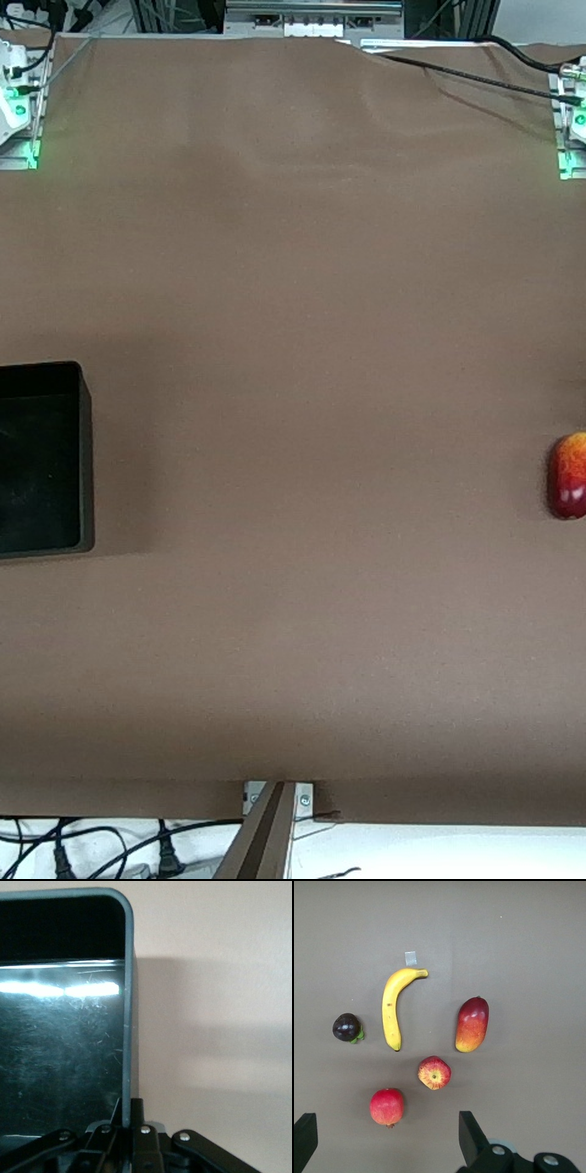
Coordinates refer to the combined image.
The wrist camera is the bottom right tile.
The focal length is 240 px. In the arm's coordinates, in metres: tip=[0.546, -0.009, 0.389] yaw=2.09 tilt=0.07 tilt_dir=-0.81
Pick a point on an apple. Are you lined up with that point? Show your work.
Apple: pixel (434, 1072)
Where the gripper would land: (412, 1035)
Gap right in the picture ≈ 0.047 m
Gap up in the picture ≈ -0.072 m
Picture right, in the arm's axes = (cos(yaw), sin(yaw)) = (cos(2.09), sin(2.09)) = (-0.496, 0.868)
Picture up, in the arm's axes = (-sin(yaw), cos(yaw)) = (-0.868, -0.496)
Move = gap right × picture right + gap up × picture up = 0.047 × (-0.496, 0.868) + (-0.072) × (-0.868, -0.496) = (0.039, 0.077) m
New position = tip + move = (0.546, -0.009) + (0.039, 0.077) = (0.585, 0.068) m
Length of the move = √(0.039² + 0.077²) = 0.086 m
Lined up (within 0.02 m)? 0.086 ≥ 0.02, so no
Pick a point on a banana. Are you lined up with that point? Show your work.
Banana: pixel (390, 1005)
Where the gripper would land: (412, 1035)
Gap right in the picture ≈ -0.044 m
Gap up in the picture ≈ 0.070 m
Picture right, in the arm's axes = (cos(yaw), sin(yaw)) = (cos(2.09), sin(2.09)) = (-0.496, 0.868)
Picture up, in the arm's axes = (-sin(yaw), cos(yaw)) = (-0.868, -0.496)
Move = gap right × picture right + gap up × picture up = -0.044 × (-0.496, 0.868) + 0.070 × (-0.868, -0.496) = (-0.039, -0.073) m
New position = tip + move = (0.546, -0.009) + (-0.039, -0.073) = (0.507, -0.082) m
Length of the move = √((-0.039)² + (-0.073)²) = 0.083 m
Lined up (within 0.02 m)? 0.083 ≥ 0.02, so no
